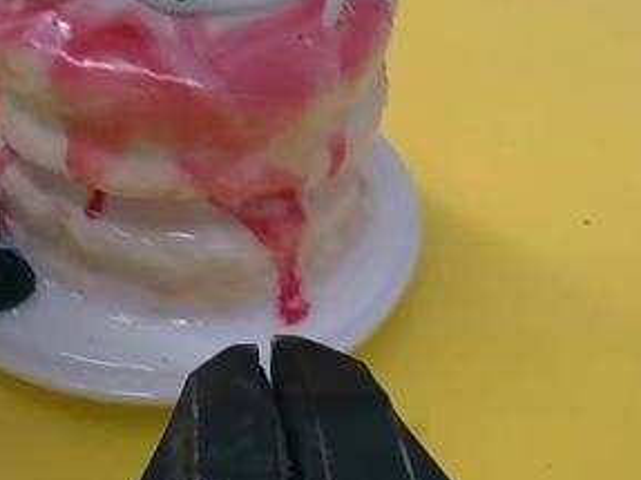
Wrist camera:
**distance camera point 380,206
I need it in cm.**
20.8 cm

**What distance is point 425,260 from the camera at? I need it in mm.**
212 mm

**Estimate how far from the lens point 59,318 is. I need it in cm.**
17.0 cm

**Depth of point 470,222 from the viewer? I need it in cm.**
22.3 cm

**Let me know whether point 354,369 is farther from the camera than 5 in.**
no

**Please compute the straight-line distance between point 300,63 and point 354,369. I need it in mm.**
80 mm

